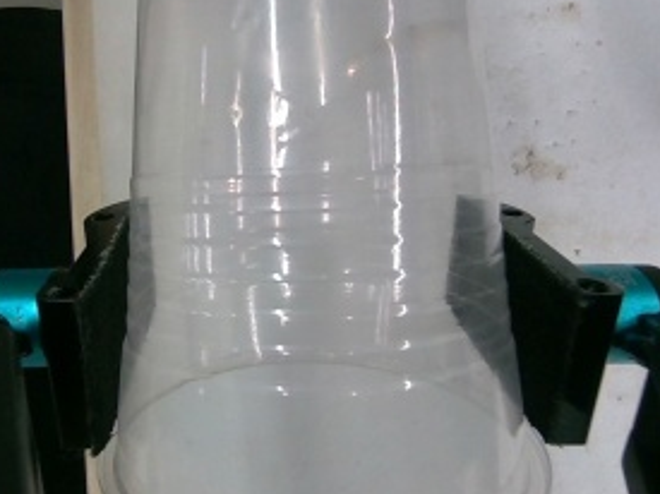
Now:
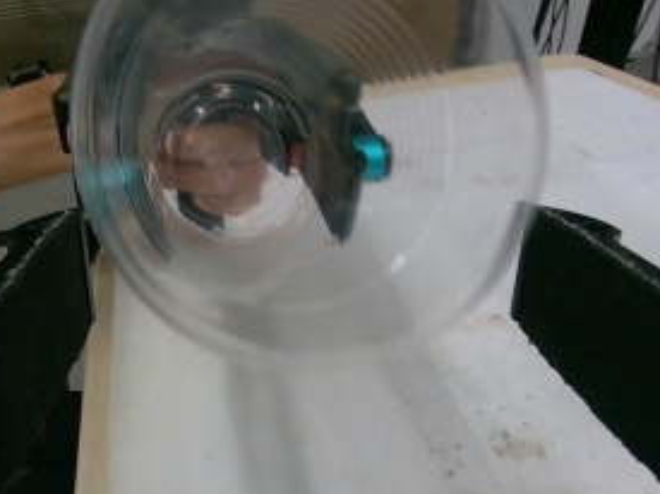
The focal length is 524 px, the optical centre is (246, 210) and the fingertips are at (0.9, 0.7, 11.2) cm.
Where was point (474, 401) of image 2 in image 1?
[509, 111]
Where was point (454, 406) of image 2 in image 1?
[484, 115]
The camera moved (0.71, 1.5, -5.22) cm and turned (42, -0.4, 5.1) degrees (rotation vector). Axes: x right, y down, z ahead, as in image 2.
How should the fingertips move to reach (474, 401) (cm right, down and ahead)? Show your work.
In image 1: (509, 111)
Lens distortion: small
Corrected for the turn = (509, 111) rotated by (-42, 0.4, -5.1) degrees = (556, 499)
Parallax in y = 499 - 401 = 98 px
Pixels from centre = 499 - 210 = 289 px
Depth = (focal length × move down - pixels from centre × move ahead) / parallax = (524 × 1.5 - 289 × (-5.22)) / 98 = (786 - (-1508.58)) / 98 = 2294.58 / 98 = 23.4 cm
Right of the camera ≈ 10.3 cm
Down from the camera ≈ 8.7 cm
Offset = (right, down, depth) - fingertips = (10.3, 8.7, 23.4) - (0.9, 0.7, 11.2) = (9.4, 8.0, 12.2) cm
Between the fingers? no
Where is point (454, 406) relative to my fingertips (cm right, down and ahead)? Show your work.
In image 1: (484, 115)
Lens distortion: small
Corrected for the turn = (484, 115) rotated by (-42, 0.4, -5.1) degrees = (531, 507)
Parallax in y = 507 - 406 = 101 px
Pixels from centre = 507 - 210 = 297 px
Depth = (focal length × move down - pixels from centre × move ahead) / parallax = (524 × 1.5 - 297 × (-5.22)) / 101 = (786 - (-1550.34)) / 101 = 2336.34 / 101 = 23.1 cm
Right of the camera ≈ 9.3 cm
Down from the camera ≈ 8.8 cm
Offset = (right, down, depth) - fingertips = (9.3, 8.8, 23.1) - (0.9, 0.7, 11.2) = (8.4, 8.1, 11.9) cm
Between the fingers? no
